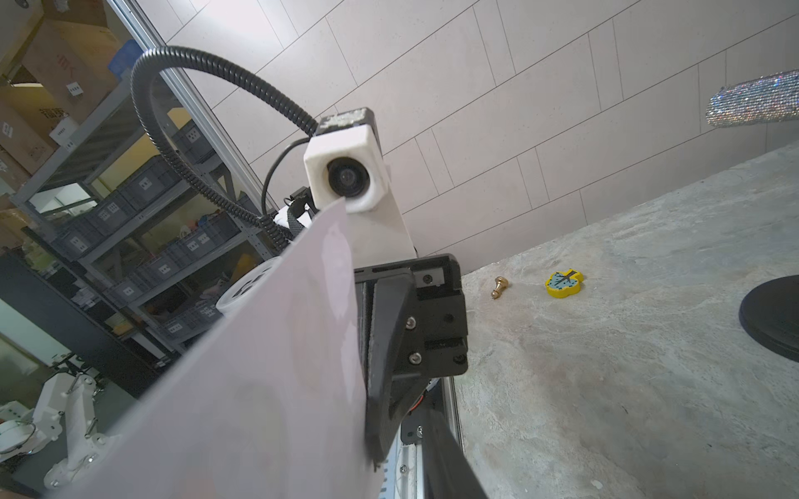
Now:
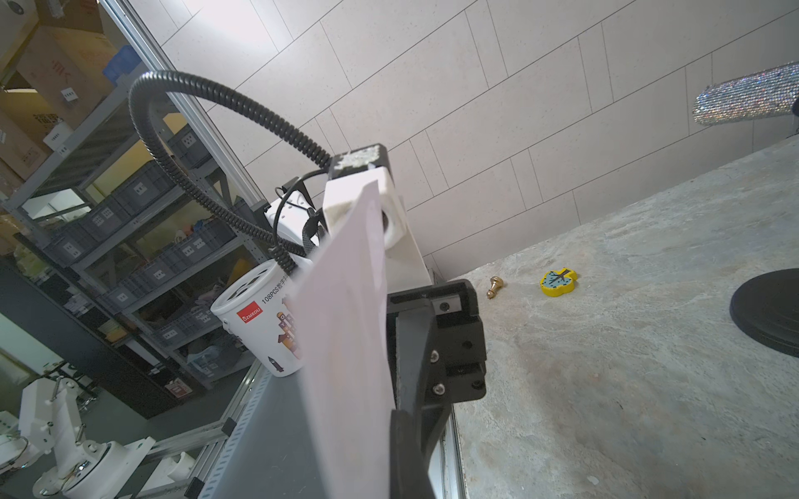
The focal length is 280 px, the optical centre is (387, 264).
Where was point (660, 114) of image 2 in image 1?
[671, 113]
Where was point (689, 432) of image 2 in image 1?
[695, 439]
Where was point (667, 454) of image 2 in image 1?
[672, 460]
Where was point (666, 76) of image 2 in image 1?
[678, 74]
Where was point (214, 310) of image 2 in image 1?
[219, 306]
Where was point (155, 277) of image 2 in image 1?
[160, 272]
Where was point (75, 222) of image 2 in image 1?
[82, 216]
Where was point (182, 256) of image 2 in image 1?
[187, 251]
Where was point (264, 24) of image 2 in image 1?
[269, 20]
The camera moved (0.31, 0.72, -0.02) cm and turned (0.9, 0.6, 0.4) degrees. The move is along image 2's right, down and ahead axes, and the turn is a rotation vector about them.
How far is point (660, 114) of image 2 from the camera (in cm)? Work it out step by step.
Same point in image 1: (671, 113)
Lens distortion: small, but non-square pixels can throw off triangulation
Depth ≈ 52.5 cm
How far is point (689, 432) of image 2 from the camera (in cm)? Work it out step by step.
Same point in image 1: (695, 439)
Lens distortion: small, but non-square pixels can throw off triangulation
Depth ≈ 26.7 cm
